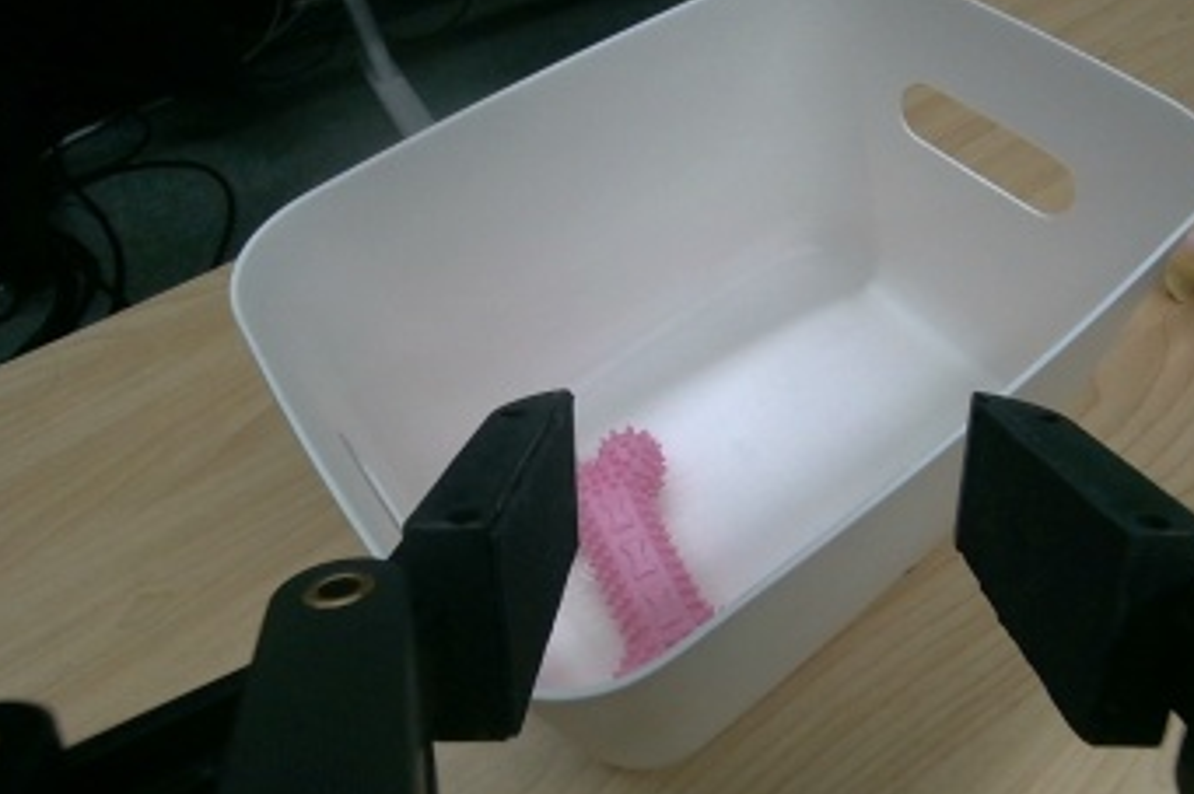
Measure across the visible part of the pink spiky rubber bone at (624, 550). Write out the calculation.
True span ≈ 3.2 cm
Edge pixels: (589, 561), (670, 538)
Apparent span = √((670 - 589)² + (561 - 538)²) = 84 px
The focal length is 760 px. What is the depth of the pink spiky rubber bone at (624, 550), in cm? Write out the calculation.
Depth = focal length × true span / apparent span = 760 × 3.2 / 84 = 29.0 cm
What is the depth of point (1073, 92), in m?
0.254
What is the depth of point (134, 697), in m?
0.294
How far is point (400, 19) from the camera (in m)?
1.789
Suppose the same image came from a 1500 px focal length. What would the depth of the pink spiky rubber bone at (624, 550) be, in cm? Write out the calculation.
Depth = focal length × true span / apparent span = 1500 × 3.2 / 84 = 57.1 cm
